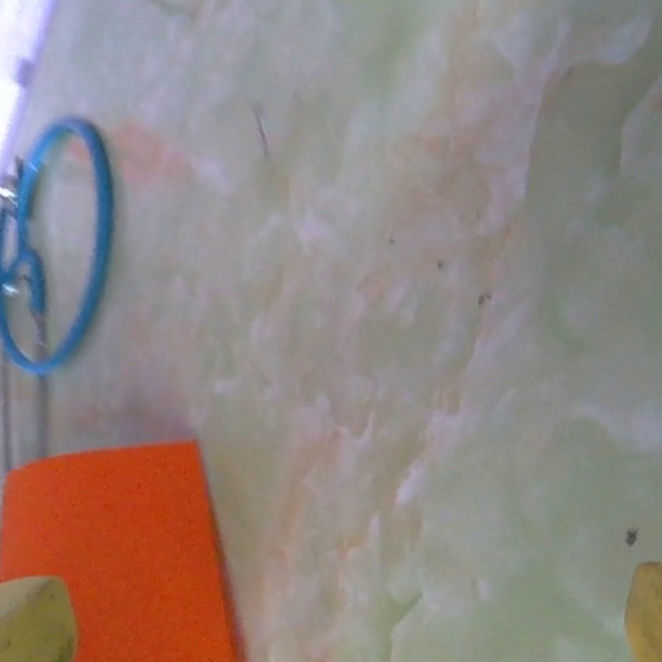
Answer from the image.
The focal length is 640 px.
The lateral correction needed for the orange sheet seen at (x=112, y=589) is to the left.
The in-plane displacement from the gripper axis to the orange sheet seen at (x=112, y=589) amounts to 87 mm left and 109 mm down.
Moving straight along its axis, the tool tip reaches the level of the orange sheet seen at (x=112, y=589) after 111 mm.
